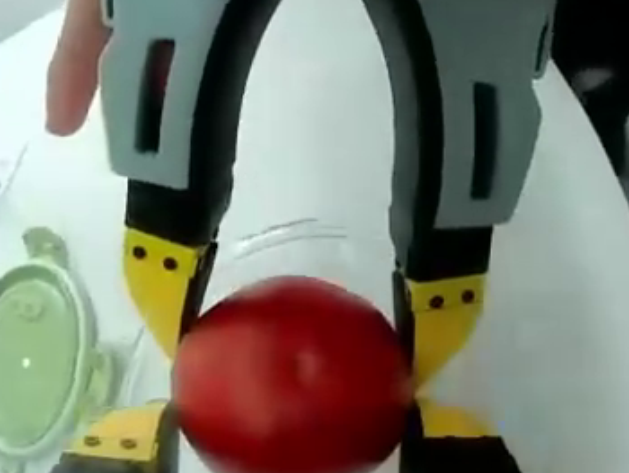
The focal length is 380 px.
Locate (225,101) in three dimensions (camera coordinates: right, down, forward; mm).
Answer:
(-21, -34, 88)

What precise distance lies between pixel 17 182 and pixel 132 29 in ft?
1.216

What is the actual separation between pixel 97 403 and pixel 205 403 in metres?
0.168

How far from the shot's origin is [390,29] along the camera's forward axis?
0.078 m

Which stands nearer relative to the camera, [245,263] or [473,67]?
[473,67]

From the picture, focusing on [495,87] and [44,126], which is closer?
[495,87]

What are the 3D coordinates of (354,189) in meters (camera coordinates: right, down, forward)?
(0.026, -0.030, 0.244)

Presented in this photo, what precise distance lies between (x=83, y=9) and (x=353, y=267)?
0.606ft

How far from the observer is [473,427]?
0.087 meters

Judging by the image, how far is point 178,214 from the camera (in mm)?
93

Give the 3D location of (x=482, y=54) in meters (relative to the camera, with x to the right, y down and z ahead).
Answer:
(0.036, -0.038, 0.068)

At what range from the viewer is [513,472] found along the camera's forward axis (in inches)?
2.57

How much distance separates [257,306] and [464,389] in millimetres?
136

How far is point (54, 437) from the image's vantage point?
0.620 ft

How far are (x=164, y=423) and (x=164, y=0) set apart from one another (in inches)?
4.21

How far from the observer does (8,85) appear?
45.0cm

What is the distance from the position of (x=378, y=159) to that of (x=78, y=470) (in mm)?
238

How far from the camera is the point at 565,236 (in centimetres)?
20.6

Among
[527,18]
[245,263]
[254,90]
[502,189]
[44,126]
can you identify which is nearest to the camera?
[527,18]

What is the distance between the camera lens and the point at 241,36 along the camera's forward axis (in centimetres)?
8.0

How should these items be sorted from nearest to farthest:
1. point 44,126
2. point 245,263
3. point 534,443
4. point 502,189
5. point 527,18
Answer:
1. point 527,18
2. point 502,189
3. point 534,443
4. point 245,263
5. point 44,126

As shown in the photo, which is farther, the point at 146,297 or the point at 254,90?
the point at 254,90

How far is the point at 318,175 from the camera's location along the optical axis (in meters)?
0.253
